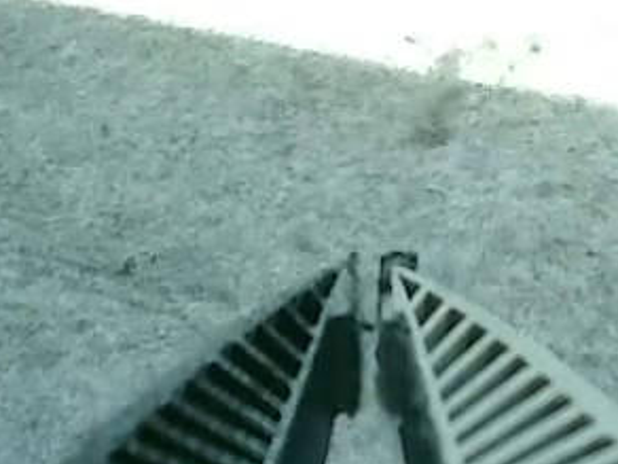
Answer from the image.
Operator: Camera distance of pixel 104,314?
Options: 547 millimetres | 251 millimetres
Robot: 251 millimetres
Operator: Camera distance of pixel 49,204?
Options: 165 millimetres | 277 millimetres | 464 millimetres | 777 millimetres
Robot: 277 millimetres
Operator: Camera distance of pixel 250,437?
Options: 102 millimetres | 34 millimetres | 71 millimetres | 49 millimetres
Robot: 102 millimetres
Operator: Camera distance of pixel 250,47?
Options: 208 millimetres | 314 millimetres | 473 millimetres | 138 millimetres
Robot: 314 millimetres
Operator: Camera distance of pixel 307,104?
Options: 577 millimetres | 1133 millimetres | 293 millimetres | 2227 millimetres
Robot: 293 millimetres
